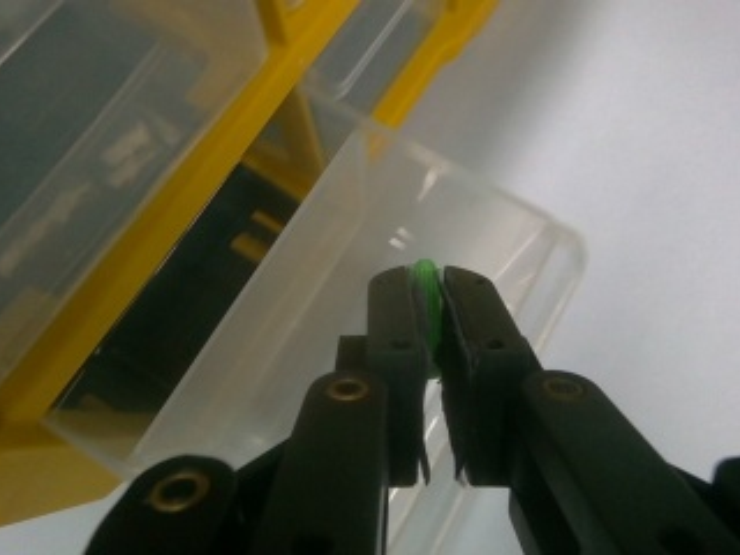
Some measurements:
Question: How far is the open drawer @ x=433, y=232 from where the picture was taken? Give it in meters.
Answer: 0.247

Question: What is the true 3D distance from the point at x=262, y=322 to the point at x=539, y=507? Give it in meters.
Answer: 0.166

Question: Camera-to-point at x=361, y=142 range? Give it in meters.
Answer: 0.161

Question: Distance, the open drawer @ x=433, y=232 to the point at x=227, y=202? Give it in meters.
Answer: 0.099

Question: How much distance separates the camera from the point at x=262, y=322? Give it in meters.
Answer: 0.219

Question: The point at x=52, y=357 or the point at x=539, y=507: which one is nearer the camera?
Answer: point at x=539, y=507

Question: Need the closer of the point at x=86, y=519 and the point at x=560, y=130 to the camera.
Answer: point at x=86, y=519

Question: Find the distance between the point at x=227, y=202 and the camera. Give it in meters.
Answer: 0.234

